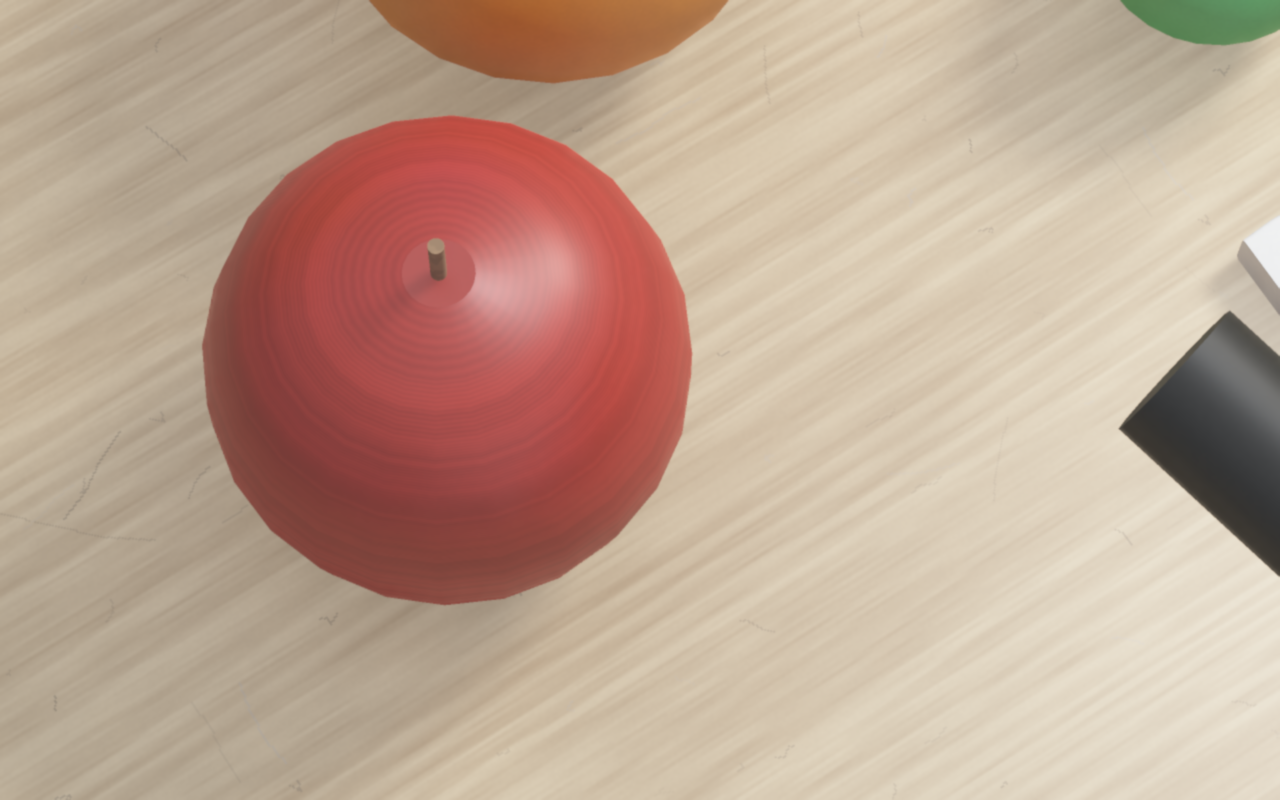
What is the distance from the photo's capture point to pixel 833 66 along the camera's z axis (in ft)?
2.19

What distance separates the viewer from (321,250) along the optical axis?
1.908 ft

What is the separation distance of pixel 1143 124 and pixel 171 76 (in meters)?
0.17

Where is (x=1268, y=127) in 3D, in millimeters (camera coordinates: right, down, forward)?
(108, -47, 664)

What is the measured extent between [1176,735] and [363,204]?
0.520 feet

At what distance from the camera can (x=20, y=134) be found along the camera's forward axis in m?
0.66

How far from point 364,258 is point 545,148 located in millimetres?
37

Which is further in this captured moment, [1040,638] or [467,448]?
[1040,638]

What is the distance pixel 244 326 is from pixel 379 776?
8.2 cm

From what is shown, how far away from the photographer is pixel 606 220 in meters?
0.59

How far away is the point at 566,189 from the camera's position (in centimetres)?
59.0

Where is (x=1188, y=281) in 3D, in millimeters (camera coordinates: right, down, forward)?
(92, -20, 654)

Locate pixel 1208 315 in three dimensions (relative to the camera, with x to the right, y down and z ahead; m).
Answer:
(0.095, -0.014, 0.651)

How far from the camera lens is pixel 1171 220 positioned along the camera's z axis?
658mm

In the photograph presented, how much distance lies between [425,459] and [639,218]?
55 mm

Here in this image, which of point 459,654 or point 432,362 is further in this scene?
point 459,654

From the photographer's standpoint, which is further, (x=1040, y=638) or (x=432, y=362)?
(x=1040, y=638)

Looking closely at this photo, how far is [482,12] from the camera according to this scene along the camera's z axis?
618 millimetres

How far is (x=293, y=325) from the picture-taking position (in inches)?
22.82

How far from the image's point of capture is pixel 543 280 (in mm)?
579

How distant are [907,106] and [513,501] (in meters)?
0.12
